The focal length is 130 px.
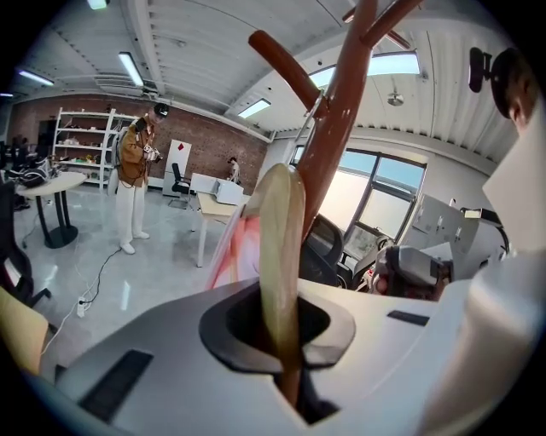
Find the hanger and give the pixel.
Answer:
(281, 229)

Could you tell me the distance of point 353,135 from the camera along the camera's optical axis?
2.121 metres

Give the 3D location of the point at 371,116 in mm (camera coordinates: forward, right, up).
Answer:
(1551, 1692, 1691)

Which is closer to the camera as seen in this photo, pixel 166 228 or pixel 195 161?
pixel 166 228

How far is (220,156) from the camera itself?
12.310 ft

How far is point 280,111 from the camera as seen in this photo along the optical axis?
2660mm

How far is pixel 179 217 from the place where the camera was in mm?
2287

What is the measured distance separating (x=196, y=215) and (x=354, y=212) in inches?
133.82

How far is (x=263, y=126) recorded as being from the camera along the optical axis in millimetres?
3916

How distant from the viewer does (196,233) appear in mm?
2066

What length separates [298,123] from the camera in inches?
119.94

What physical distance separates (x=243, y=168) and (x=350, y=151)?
10.970 feet

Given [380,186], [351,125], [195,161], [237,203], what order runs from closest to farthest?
[351,125], [237,203], [380,186], [195,161]

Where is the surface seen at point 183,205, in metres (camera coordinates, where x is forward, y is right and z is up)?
(2.825, -2.180, 0.230)

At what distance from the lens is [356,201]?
2419 millimetres

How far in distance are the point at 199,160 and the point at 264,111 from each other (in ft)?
7.727

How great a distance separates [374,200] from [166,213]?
13.780 feet

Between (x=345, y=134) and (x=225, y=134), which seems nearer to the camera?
(x=345, y=134)
